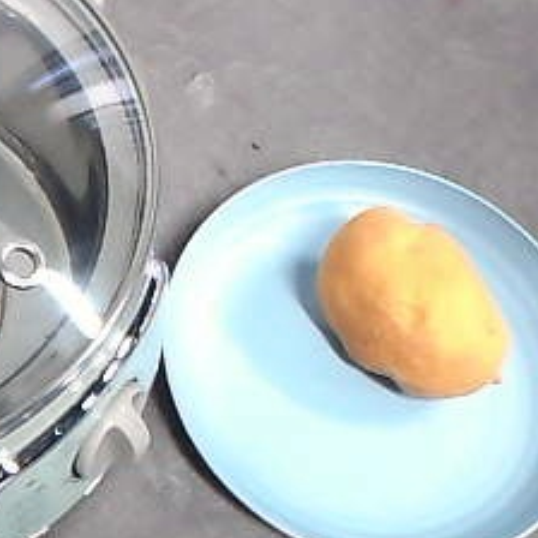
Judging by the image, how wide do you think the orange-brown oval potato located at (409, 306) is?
It measures about 0.067 m.
